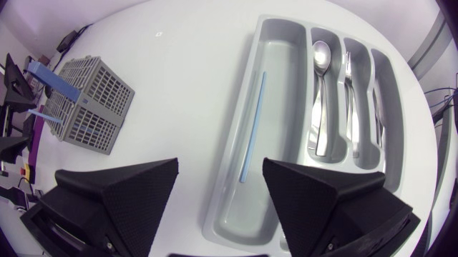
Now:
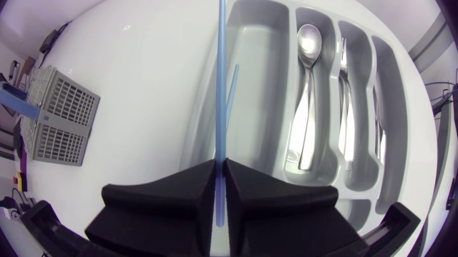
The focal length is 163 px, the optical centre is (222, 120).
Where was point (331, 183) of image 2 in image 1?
[342, 164]
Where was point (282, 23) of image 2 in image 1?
[299, 39]
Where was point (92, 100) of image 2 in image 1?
[128, 93]
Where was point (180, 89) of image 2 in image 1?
[217, 89]
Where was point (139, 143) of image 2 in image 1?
[177, 133]
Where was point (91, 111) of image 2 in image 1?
[126, 103]
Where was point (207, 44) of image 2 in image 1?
[238, 54]
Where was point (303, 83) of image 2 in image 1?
[317, 88]
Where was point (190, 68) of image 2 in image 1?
[225, 72]
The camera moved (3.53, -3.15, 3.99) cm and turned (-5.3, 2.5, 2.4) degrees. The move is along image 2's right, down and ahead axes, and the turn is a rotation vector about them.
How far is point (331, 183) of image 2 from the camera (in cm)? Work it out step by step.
In image 1: (342, 164)
Lens distortion: too large to triangulate
Depth: about 11.8 cm
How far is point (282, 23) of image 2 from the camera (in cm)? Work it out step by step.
In image 1: (299, 39)
Lens distortion: too large to triangulate
Depth: about 19.0 cm
